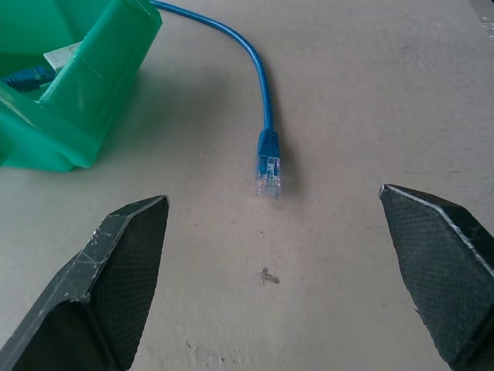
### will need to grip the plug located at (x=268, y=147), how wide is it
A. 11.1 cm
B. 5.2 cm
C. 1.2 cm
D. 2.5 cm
C

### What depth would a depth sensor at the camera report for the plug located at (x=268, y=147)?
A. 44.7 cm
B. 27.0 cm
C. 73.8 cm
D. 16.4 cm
D

